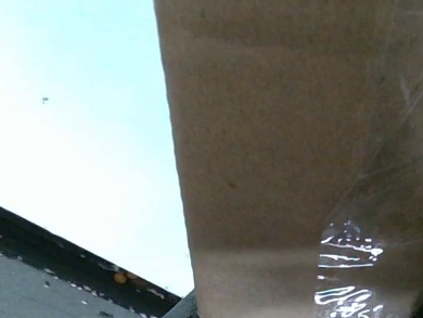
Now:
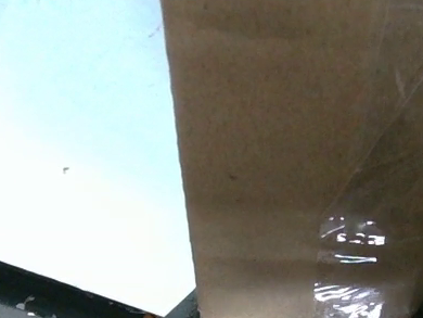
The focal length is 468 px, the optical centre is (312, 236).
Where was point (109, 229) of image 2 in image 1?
[85, 171]
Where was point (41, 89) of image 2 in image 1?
[27, 9]
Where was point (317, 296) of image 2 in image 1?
moved
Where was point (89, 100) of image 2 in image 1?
[76, 28]
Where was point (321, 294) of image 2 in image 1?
moved
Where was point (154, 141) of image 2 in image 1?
[140, 82]
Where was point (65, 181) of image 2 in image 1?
[44, 113]
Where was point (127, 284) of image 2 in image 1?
[99, 234]
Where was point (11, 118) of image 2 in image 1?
out of view
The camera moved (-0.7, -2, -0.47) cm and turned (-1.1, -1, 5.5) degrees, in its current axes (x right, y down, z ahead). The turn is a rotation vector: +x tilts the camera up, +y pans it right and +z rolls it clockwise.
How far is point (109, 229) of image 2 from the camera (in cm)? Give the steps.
Match in image 1: (85, 171)
Lens distortion: small
With the camera's turn undone = (85, 171) rotated by (1.1, 1, -5.5) degrees = (89, 184)
Disparity in y = 184 - 229 = -45 px
Pixels from centre = 184 - 236 = -52 px
Depth = (focal length * move down - pixels from centre * move ahead) / disparity = (468 * (-2) - (-52) * (-0.47)) / (-45) = (-936 - 24.44) / (-45) = -960.44 / (-45) = 21.3 cm
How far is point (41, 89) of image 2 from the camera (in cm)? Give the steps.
Match in image 1: (27, 9)
Lens distortion: too large to triangulate
Estimated depth ~ 16.8 cm
